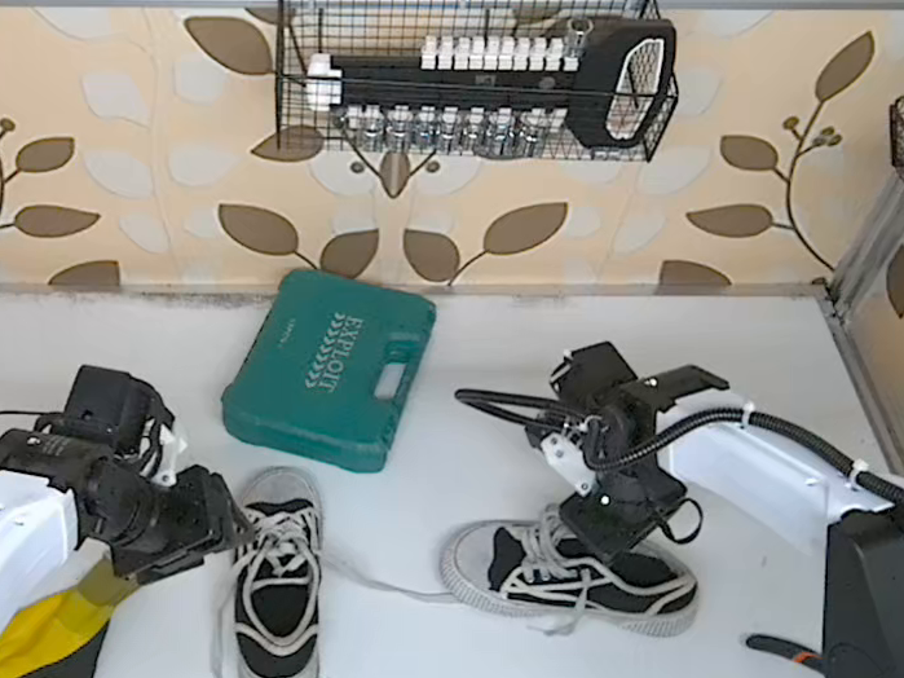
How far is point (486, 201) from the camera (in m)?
1.154
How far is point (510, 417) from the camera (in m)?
0.892
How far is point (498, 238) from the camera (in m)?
1.204
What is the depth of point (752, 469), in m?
0.613
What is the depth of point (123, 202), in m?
1.160
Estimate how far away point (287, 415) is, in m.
1.046
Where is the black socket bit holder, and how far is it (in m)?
(605, 84), 0.856 m
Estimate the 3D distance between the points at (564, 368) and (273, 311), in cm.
45.9
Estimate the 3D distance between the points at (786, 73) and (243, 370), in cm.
68.0
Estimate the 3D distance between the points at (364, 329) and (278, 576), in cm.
34.3
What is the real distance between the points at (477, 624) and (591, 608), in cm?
11.0
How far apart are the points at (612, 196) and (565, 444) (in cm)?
31.3
